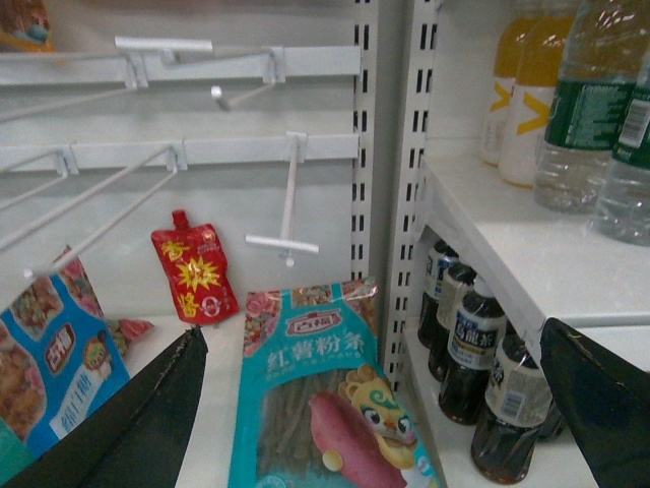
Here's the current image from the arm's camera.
how far should the hand go to the side and up or down to be in front of the snack bag located at (323, 422)
Answer in cm. Number only. Positive means right and down.

(-2, 29)

Is the snack bag located at (323, 422) beyond where the jaws end up after a 10 cm advance along their pointing direction? Yes or no?

Yes.

